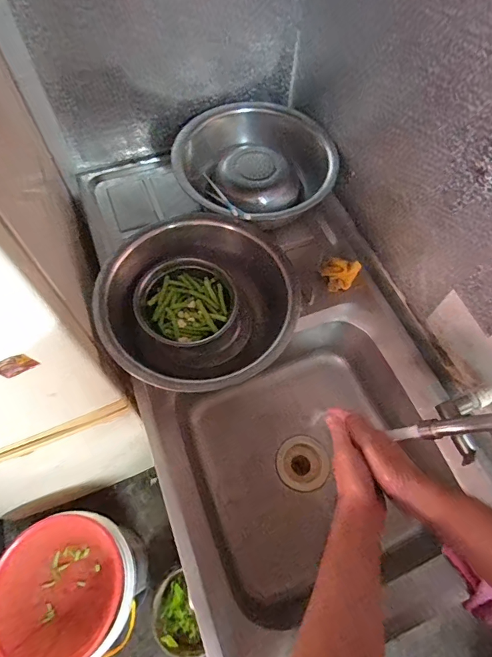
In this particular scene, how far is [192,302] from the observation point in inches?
28.82

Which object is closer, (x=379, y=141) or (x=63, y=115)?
(x=379, y=141)

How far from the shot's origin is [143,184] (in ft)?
3.058

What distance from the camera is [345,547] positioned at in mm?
414

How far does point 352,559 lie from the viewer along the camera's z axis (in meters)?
0.407

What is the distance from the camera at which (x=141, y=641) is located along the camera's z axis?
115.8 cm

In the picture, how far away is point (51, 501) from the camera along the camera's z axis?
1160 mm

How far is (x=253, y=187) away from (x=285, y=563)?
2.485 ft

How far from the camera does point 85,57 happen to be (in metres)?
0.721

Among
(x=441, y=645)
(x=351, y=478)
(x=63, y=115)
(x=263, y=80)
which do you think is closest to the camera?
(x=351, y=478)

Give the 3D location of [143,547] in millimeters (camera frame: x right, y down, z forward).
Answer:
(-337, 719, 1276)

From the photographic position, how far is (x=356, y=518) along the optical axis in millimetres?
437

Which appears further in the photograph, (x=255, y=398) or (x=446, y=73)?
(x=255, y=398)

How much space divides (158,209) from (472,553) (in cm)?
83.3

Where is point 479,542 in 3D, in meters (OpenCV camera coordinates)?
(0.232, 0.212, 0.385)

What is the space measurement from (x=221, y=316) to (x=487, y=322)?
1.417ft

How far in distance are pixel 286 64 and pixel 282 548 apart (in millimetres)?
1043

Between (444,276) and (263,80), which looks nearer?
(444,276)

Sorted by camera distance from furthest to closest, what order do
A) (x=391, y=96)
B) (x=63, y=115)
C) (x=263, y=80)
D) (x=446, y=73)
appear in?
1. (x=263, y=80)
2. (x=63, y=115)
3. (x=391, y=96)
4. (x=446, y=73)

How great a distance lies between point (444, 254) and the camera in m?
0.631

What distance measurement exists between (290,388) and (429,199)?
47.7cm

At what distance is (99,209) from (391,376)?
72.1cm

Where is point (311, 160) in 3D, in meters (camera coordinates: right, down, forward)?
(0.147, -0.376, 0.869)
